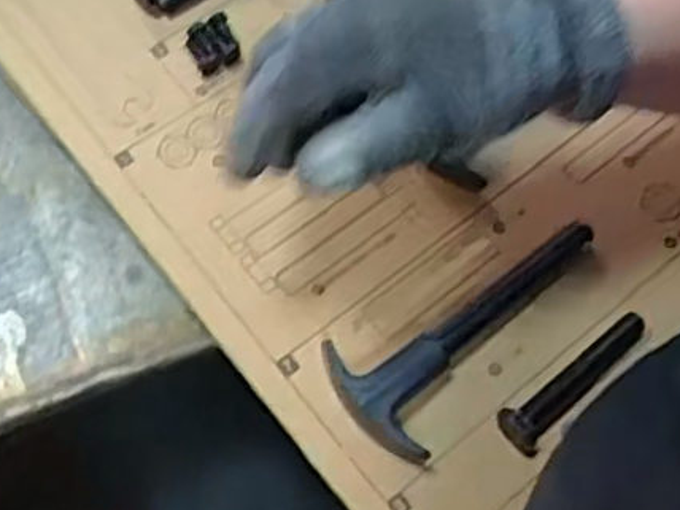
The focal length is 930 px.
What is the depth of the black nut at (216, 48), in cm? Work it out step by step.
Endpoints: (197, 21), (221, 70)
Actual size ≈ 2.6 cm
Size in pixels = √((221 − 197)² + (70 − 21)²) = 55 px
Depth = focal length × actual size ÷ size in pixels = 930 × 2.6 ÷ 55 = 44.0 cm
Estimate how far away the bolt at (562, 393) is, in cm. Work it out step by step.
Endpoints: (634, 312), (512, 445)
Actual size ≈ 7.2 cm
Size in pixels = √((634 − 512)² + (445 − 312)²) = 180 px
Depth = focal length × actual size ÷ size in pixels = 930 × 7.2 ÷ 180 = 37.2 cm
